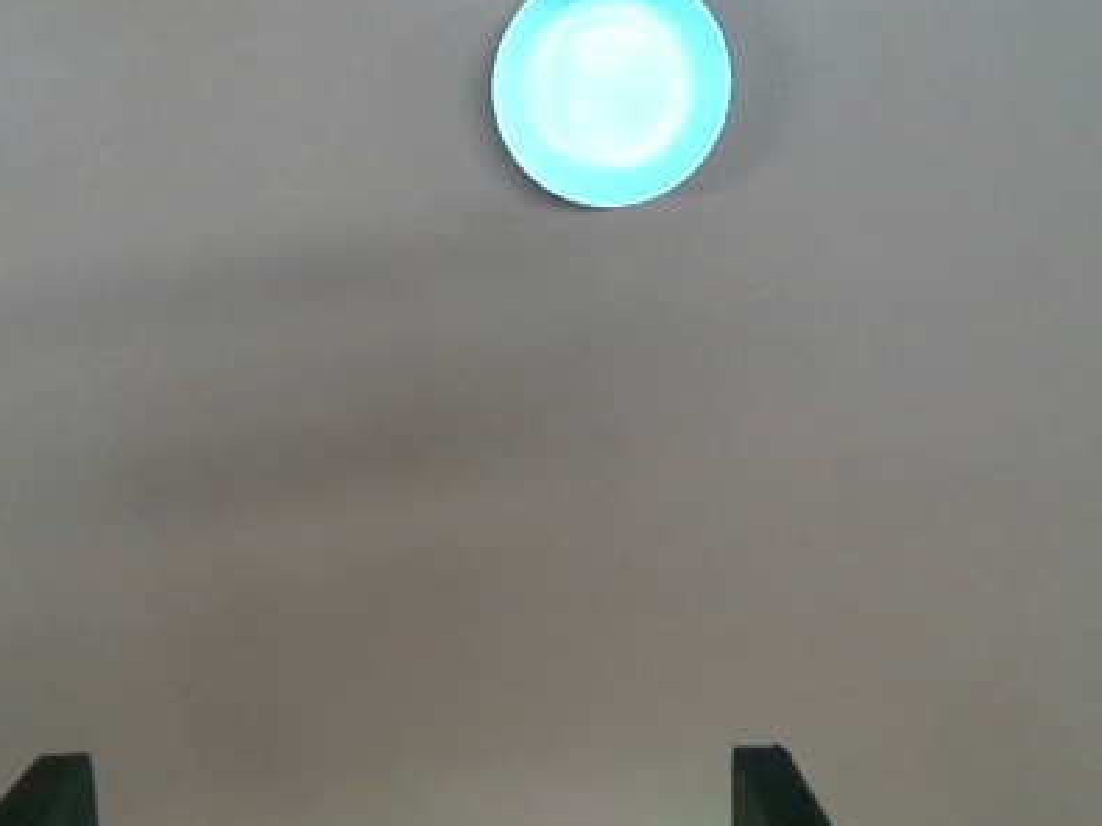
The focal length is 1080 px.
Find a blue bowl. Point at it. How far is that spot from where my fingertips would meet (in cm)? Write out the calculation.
Where the fingertips would meet: at (415, 765), depth ≈ 16.4 cm
Blue bowl: at (612, 76), depth ≈ 57.4 cm
Forward = object depth - fingertip depth = 57.4 - 16.4 = 41.0 cm
Right of the fingertips ≈ 7.7 cm
Down from the fingertips ≈ -21.7 cm
Straight-line distance = √(forward² + right² + down²) = √(41.0² + 7.7² + (-21.7)²) = 47.0 cm
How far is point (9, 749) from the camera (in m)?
0.736
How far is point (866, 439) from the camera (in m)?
0.628
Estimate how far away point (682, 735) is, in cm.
69.1
